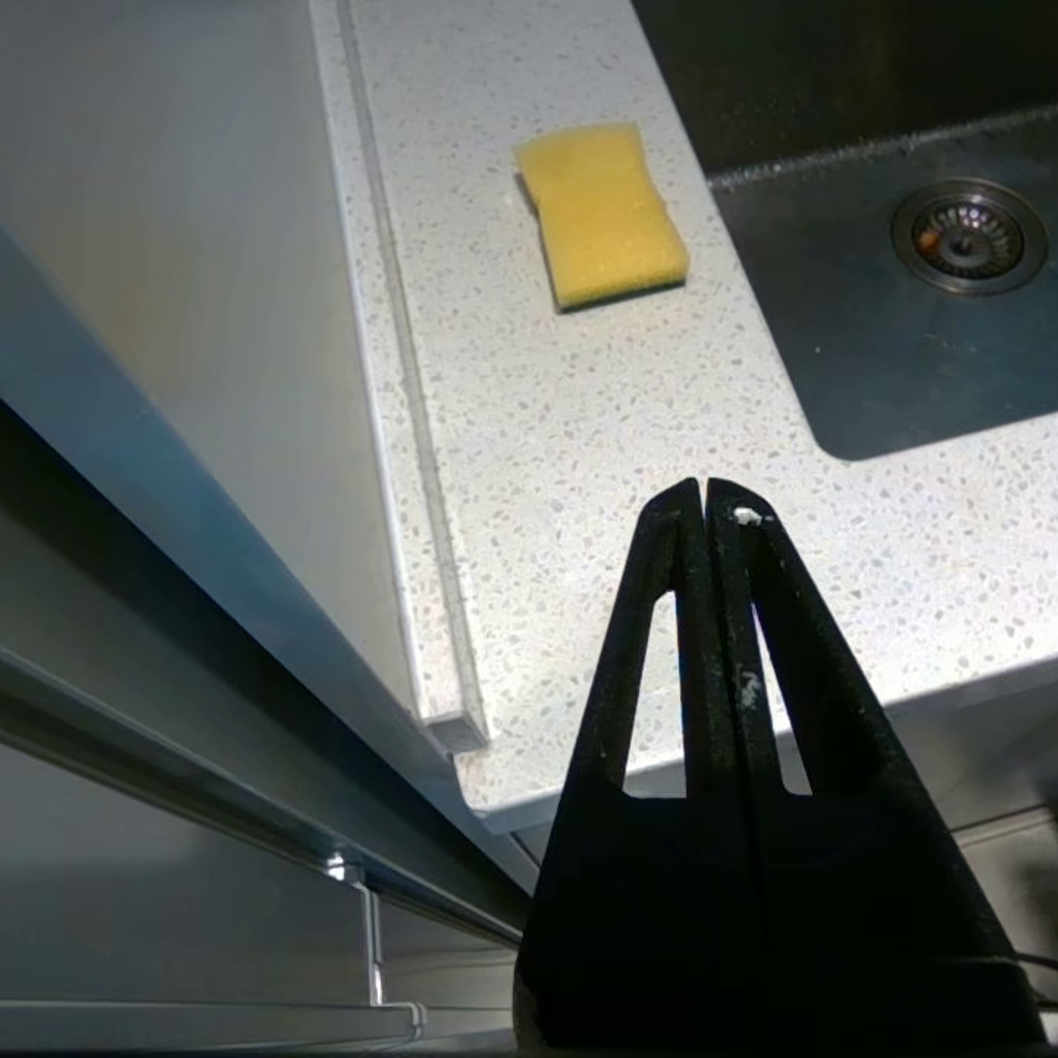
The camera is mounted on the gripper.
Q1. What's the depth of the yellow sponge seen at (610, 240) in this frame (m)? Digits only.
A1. 0.419

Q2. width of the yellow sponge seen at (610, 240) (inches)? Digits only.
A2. 2.2

